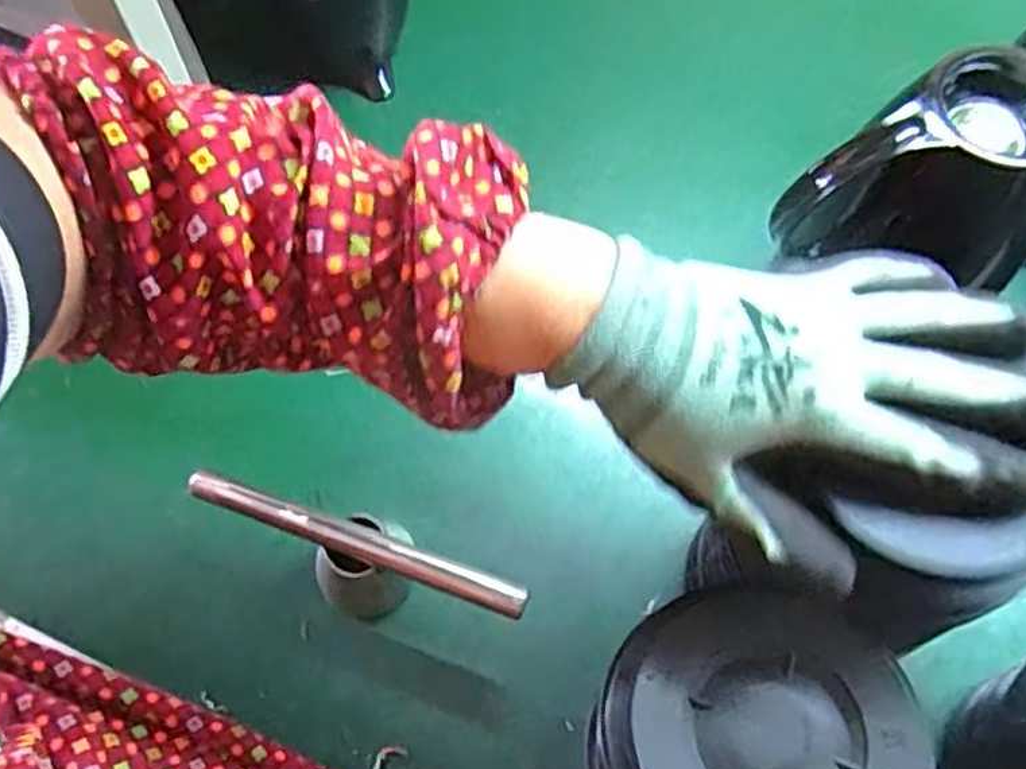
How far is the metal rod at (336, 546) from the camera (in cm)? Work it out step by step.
Opposite edges: (190, 496), (529, 598)
Physical size ≈ 19.8 cm
Apparent size = √((529 - 190)² + (598 - 496)²) = 354 px
Focal length ≈ 840 px
Depth = focal length × physical size / apparent size = 840 × 19.8 / 354 = 47.0 cm
